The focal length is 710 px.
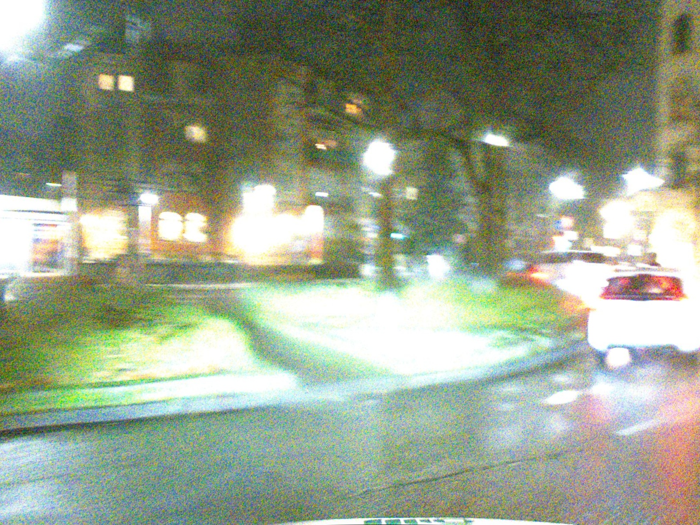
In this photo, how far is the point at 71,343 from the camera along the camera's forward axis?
7.41 m

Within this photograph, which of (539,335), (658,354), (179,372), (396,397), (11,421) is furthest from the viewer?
(539,335)

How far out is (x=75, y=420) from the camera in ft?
21.6

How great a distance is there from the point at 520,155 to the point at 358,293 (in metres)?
5.34

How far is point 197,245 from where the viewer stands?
200 ft

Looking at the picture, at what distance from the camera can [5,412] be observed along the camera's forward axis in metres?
6.39

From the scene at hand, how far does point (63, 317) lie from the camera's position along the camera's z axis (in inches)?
366

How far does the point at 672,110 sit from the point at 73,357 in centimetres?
3793

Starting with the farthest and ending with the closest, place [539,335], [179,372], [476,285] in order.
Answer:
[476,285]
[539,335]
[179,372]

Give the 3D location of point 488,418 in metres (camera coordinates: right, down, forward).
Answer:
(1.40, 1.50, 7.07)

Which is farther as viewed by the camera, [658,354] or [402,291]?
[402,291]

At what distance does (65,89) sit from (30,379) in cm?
491

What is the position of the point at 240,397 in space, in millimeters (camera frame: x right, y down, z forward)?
(-1145, 1349, 7504)

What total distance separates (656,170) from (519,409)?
3543 centimetres

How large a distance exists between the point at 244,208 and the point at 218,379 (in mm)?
53142

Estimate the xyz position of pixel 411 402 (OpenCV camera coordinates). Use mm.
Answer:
(685, 1481, 7833)

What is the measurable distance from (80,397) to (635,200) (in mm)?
37677

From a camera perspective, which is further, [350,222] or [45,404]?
[350,222]

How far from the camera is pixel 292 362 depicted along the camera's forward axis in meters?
9.65

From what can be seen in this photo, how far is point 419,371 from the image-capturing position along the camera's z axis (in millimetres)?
9079

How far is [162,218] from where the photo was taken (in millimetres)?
60898

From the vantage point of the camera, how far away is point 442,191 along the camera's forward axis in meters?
69.2

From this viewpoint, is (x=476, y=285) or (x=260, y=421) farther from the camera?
(x=476, y=285)
